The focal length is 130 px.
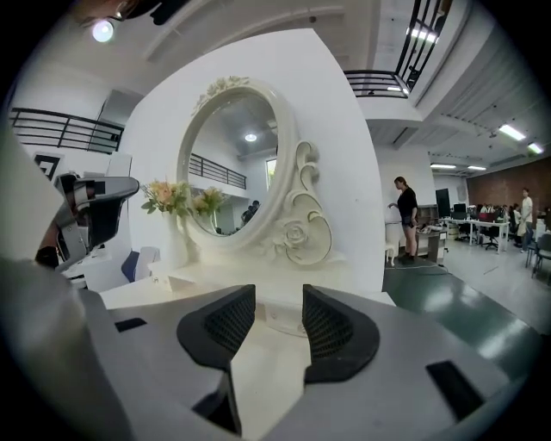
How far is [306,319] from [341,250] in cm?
25.4

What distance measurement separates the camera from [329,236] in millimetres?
278

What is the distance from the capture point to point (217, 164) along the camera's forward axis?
1.496 feet

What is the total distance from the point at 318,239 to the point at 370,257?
152 millimetres

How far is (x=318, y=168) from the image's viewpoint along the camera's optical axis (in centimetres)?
31.2

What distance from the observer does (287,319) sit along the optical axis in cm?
20.2

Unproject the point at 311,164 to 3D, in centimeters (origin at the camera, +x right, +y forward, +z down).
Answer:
(7.9, 27.8, -13.0)

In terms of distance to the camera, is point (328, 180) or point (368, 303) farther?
point (328, 180)

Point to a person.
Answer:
(405, 214)

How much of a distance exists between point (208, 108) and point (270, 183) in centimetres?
48.6

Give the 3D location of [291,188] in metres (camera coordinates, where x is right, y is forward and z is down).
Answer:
(0.035, 0.304, -0.080)

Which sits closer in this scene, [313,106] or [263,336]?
[263,336]

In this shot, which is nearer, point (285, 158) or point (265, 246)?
point (285, 158)

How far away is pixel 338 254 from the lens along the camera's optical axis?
0.287 meters

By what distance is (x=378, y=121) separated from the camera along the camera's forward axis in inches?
52.47

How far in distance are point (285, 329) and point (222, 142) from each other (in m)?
0.609

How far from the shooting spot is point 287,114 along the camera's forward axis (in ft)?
0.957

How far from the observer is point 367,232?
0.941ft
